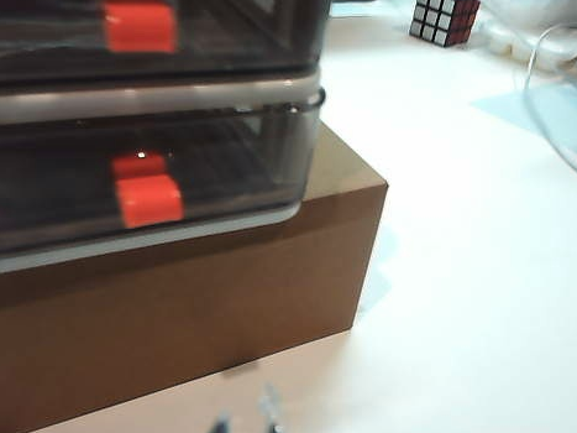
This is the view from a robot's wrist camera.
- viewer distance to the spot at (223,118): 191mm
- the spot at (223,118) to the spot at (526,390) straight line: 202mm
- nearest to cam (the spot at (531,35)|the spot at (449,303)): the spot at (449,303)
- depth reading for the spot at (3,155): 162mm
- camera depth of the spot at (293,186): 220mm
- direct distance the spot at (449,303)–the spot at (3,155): 245mm
